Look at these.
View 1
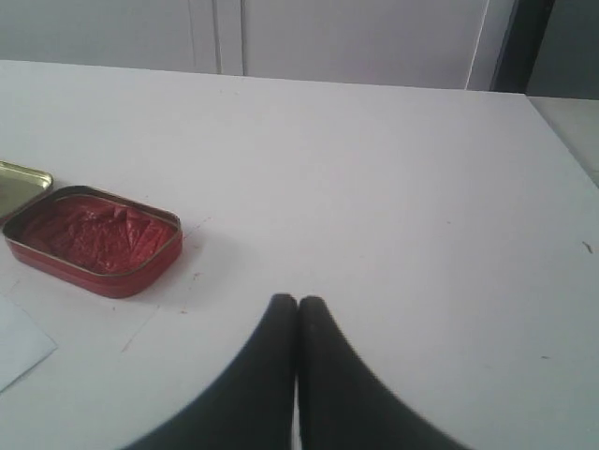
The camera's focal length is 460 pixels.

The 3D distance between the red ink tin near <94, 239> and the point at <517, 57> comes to 69.6 cm.
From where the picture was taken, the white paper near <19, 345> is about 30.7 cm away.
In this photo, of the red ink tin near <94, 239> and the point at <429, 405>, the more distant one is the red ink tin near <94, 239>.
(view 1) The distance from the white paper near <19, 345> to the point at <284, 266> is 18.8 cm.
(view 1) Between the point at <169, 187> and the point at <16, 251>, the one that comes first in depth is the point at <16, 251>.
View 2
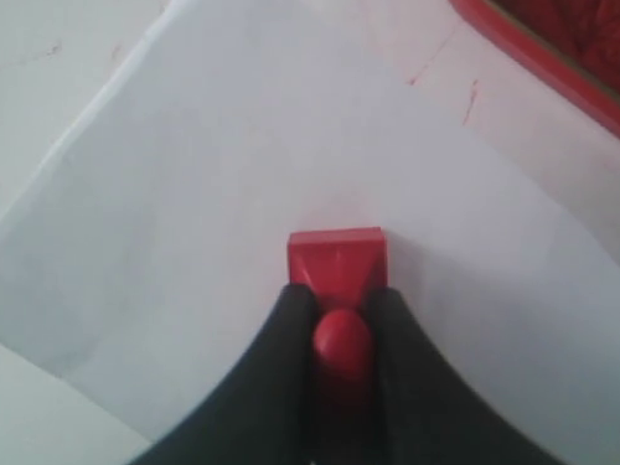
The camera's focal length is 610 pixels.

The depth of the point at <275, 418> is 8.2 cm.
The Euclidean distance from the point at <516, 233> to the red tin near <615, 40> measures 6.2 cm.
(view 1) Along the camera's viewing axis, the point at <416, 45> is 77.4 cm out.
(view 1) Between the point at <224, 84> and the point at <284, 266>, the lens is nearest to the point at <284, 266>.
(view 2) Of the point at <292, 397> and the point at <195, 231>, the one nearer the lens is the point at <292, 397>.
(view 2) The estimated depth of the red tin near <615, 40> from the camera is 16.9 cm.
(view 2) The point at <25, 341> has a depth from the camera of 18.7 cm.
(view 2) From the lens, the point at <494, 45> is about 18.1 cm away.
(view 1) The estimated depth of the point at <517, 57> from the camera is 75.6 cm.
